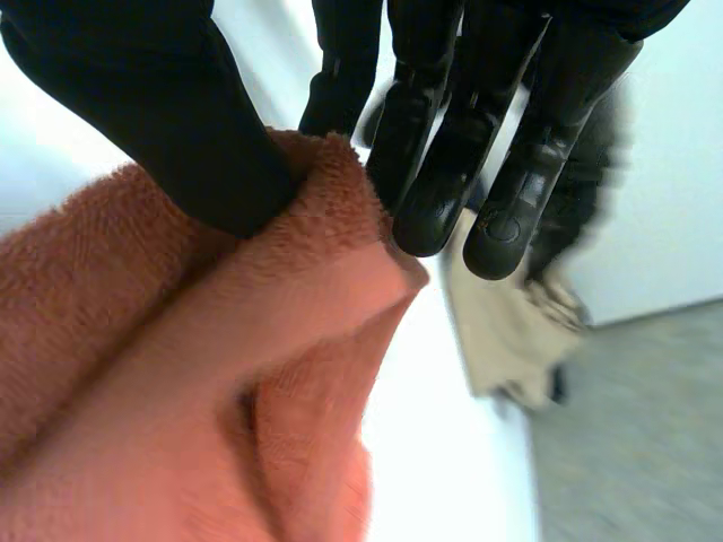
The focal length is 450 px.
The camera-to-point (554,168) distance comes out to 11.6 centimeters.
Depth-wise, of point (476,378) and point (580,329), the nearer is point (476,378).
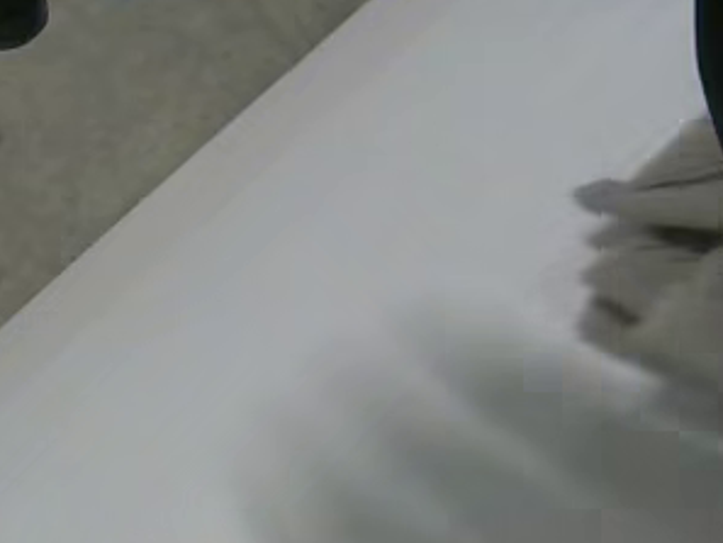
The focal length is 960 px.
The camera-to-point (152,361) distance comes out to 42.4 centimeters.
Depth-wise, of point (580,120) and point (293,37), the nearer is point (580,120).
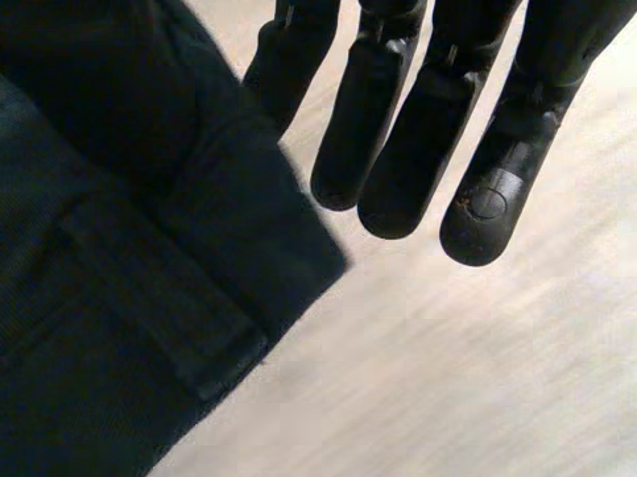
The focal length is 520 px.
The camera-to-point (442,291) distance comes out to 40.6 centimeters.
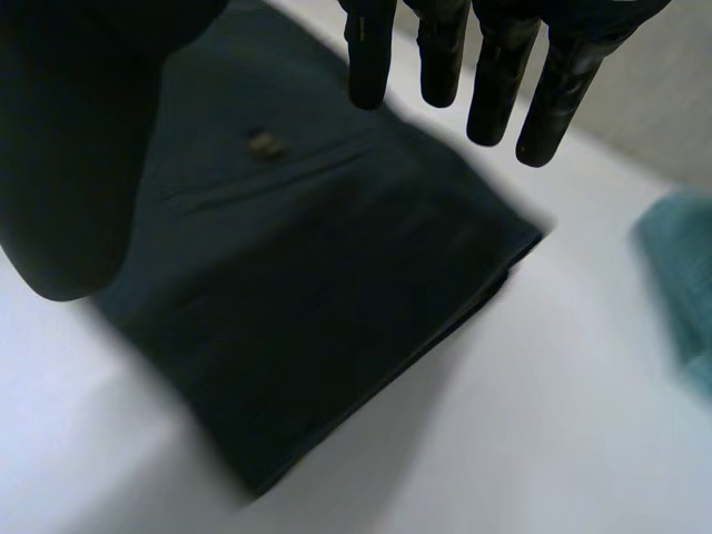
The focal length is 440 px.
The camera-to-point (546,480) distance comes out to 17.6 centimeters.
